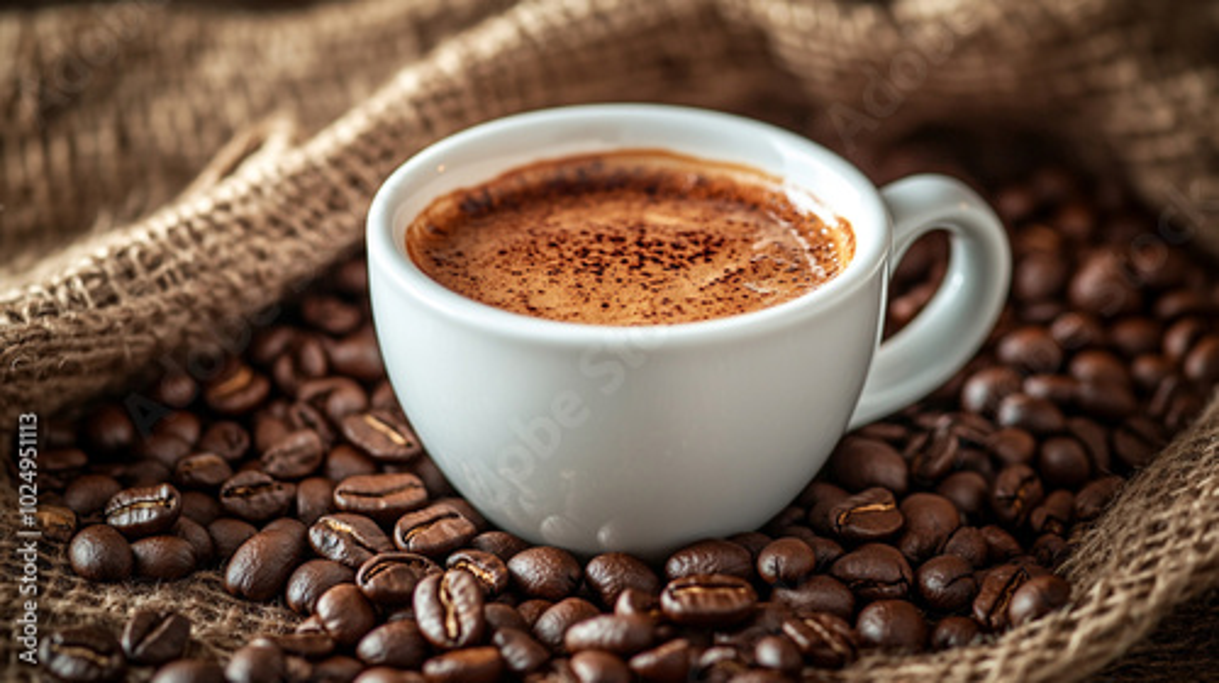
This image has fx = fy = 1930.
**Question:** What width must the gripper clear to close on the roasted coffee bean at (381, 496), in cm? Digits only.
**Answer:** 0.7

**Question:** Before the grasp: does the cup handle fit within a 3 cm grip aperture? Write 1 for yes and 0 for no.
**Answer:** 1

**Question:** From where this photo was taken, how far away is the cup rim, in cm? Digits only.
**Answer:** 23.4

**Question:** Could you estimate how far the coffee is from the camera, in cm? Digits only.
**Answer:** 27.5

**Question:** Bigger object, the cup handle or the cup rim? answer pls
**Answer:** cup rim

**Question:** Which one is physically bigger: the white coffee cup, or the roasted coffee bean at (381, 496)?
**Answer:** white coffee cup

